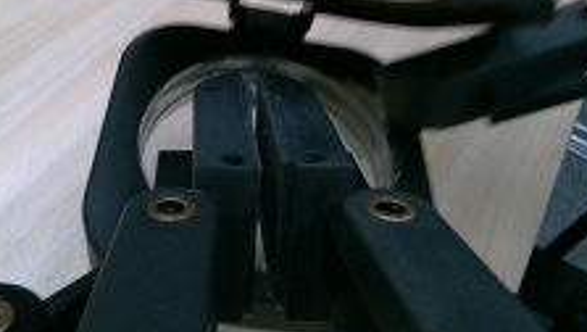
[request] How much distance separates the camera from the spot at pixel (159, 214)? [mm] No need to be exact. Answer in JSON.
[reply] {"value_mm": 73}
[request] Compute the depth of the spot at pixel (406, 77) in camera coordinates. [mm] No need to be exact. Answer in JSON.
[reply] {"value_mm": 131}
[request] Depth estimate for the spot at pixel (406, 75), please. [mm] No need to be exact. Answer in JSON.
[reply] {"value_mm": 131}
